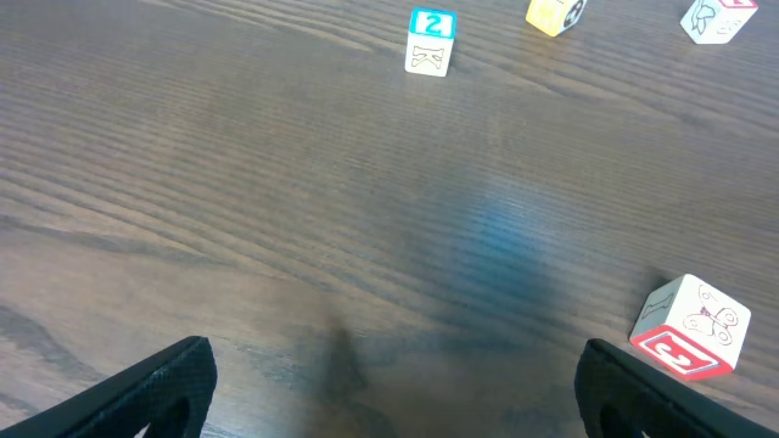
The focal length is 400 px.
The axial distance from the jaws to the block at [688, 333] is 55 millimetres.
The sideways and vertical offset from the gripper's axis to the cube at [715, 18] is 247 millimetres right and 78 millimetres up.
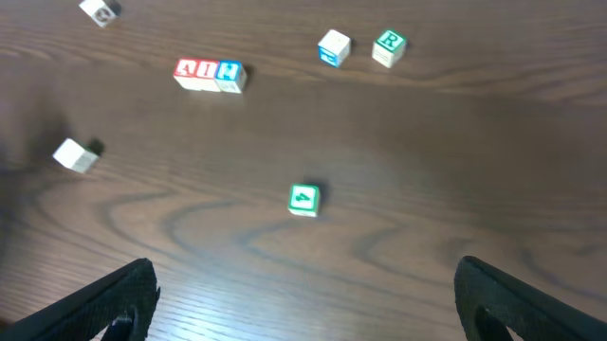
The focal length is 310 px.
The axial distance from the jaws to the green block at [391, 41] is 348 millimetres.
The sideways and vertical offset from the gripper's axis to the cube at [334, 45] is 41 millimetres right and 51 millimetres up.
